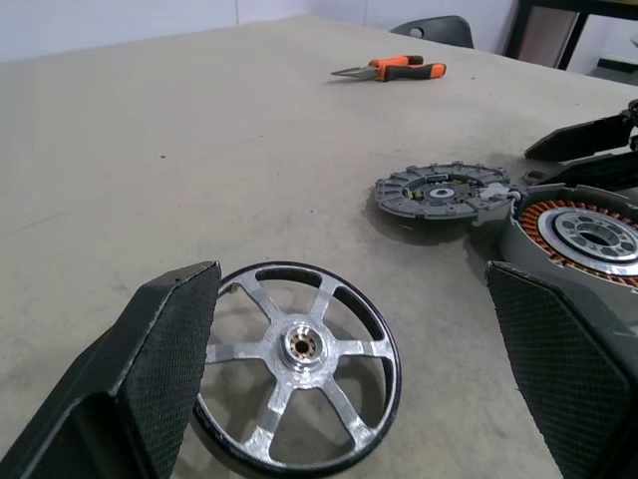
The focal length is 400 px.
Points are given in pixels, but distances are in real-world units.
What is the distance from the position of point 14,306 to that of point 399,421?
18.6cm

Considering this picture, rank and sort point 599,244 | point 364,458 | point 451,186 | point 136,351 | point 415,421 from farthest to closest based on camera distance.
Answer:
point 451,186, point 599,244, point 415,421, point 364,458, point 136,351

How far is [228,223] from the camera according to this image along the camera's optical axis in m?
0.24

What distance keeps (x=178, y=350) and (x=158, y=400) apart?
1.1 cm

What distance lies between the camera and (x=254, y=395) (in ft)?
0.50

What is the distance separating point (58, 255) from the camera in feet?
0.71

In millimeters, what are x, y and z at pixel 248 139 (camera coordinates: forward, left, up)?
(336, 61, 87)

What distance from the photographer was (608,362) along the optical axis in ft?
0.19

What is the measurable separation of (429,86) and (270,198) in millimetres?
303

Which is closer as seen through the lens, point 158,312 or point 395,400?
point 158,312

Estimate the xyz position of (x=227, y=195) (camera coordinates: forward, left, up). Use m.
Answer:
(0.269, 0.063, 0.031)

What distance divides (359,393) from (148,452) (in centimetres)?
10.9

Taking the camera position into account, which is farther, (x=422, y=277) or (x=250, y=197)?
(x=250, y=197)

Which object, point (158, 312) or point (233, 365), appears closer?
point (158, 312)

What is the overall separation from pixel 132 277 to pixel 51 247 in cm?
5.9

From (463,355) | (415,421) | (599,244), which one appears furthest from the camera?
(599,244)

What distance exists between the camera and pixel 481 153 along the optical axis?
332mm

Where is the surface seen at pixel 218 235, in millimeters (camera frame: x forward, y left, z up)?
(235, 61, 3)

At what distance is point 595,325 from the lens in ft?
0.21

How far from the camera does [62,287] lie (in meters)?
0.20

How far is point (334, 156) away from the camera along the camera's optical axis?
31.6cm

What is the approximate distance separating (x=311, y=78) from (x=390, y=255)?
32.7 cm

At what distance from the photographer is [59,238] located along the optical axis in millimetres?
228
